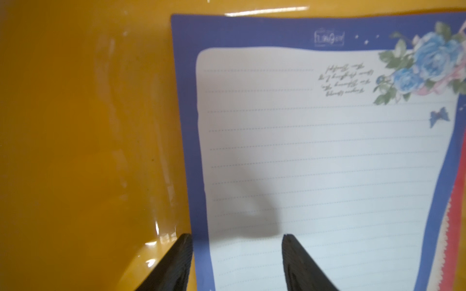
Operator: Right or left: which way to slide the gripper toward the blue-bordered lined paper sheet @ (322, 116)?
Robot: right
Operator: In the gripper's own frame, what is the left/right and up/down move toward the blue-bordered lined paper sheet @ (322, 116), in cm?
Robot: right 4.9 centimeters, then up 6.2 centimeters
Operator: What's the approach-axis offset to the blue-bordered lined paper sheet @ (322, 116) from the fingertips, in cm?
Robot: about 2.6 centimeters
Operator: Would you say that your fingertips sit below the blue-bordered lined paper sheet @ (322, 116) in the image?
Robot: yes
